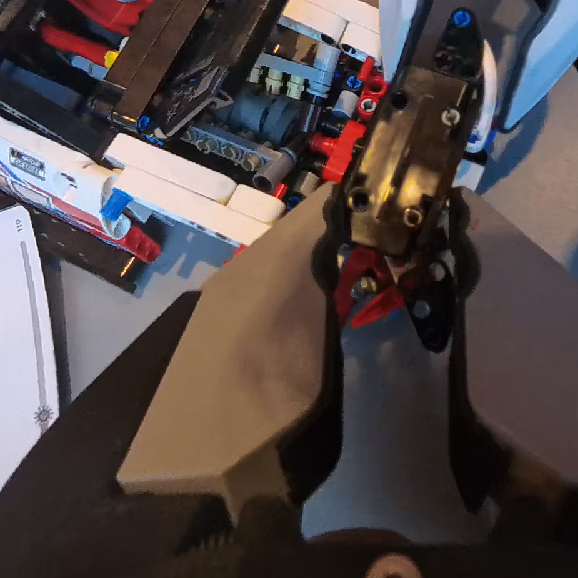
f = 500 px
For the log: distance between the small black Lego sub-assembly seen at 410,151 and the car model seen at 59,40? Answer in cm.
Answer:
Around 12.5 centimeters
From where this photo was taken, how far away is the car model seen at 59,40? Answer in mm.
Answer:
Around 182 millimeters
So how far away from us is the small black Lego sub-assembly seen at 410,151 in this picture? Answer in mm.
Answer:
Around 141 millimeters
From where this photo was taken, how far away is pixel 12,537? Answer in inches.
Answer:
Around 2.7 inches
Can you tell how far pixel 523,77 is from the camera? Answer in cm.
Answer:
Around 12.8 centimeters
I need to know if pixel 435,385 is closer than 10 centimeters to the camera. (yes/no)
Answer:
No
